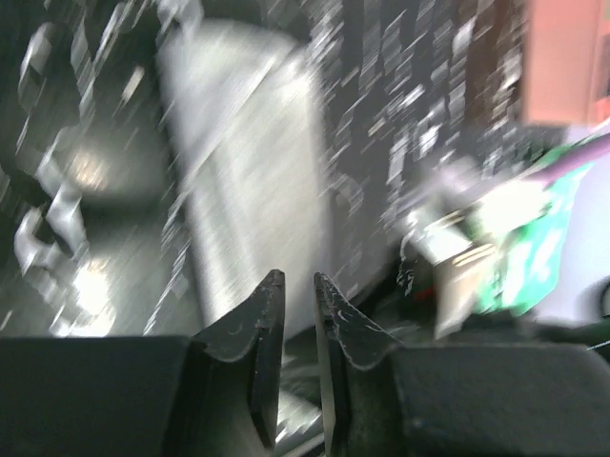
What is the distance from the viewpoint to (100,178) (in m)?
0.177

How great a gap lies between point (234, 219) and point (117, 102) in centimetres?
9.0

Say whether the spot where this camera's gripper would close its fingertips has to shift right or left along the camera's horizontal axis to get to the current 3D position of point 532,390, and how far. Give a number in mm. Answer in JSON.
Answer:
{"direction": "right", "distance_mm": 21}

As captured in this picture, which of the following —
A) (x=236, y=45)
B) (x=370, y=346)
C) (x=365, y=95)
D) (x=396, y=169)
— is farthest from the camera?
(x=396, y=169)

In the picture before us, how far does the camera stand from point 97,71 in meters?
0.167

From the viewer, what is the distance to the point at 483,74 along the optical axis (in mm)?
395

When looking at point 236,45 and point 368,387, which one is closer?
point 368,387

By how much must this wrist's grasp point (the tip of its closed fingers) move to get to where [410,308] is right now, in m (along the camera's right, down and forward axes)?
(0.052, 0.018, 0.031)

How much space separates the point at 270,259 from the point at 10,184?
14.7 cm

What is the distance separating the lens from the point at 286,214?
0.842ft

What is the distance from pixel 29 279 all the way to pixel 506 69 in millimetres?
490

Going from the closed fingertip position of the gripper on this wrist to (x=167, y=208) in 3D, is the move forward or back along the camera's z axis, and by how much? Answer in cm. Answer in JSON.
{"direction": "forward", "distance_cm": 5.2}

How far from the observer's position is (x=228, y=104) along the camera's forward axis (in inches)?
8.35

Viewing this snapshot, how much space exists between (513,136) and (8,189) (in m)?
0.520

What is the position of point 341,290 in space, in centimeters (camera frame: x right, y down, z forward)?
(3.0, 5.0, 31.4)

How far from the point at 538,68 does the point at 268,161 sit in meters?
0.402

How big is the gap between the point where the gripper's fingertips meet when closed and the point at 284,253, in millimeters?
115

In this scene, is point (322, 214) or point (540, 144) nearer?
point (322, 214)

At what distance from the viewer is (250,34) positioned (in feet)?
0.695

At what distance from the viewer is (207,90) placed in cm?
20.2

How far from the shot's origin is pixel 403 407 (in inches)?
1.23

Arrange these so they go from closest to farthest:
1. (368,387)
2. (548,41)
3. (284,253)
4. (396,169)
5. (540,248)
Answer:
(368,387) < (284,253) < (396,169) < (548,41) < (540,248)

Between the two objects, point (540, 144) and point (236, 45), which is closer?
point (236, 45)

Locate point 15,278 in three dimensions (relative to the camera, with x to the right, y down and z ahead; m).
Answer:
(-0.129, 0.021, 0.163)

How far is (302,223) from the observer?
26.9 centimetres

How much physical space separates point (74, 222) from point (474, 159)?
1.298 feet

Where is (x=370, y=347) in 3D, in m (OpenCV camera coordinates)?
(0.013, 0.023, 0.074)
